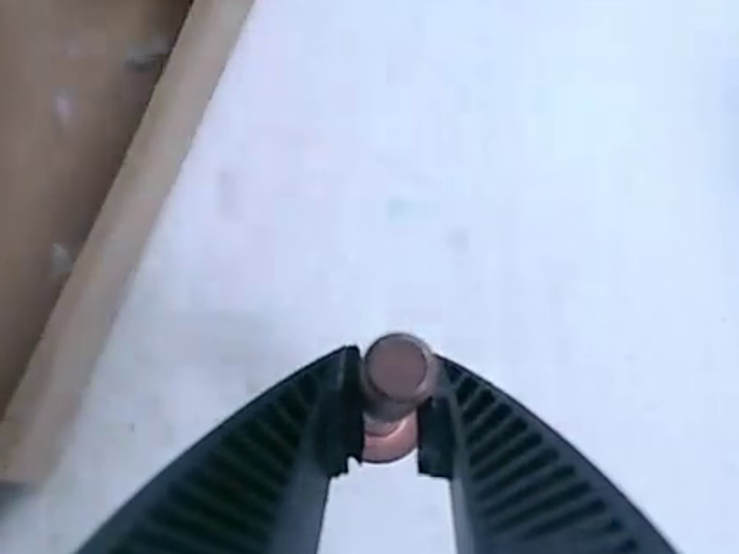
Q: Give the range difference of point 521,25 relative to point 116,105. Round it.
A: 3 cm
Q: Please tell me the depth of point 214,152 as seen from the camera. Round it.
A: 22 cm
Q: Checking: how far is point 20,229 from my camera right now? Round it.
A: 21 cm
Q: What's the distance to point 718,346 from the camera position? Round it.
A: 23 cm
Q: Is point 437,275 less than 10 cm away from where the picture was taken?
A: no
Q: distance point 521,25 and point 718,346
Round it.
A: 12 cm
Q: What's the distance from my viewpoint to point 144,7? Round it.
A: 23 cm
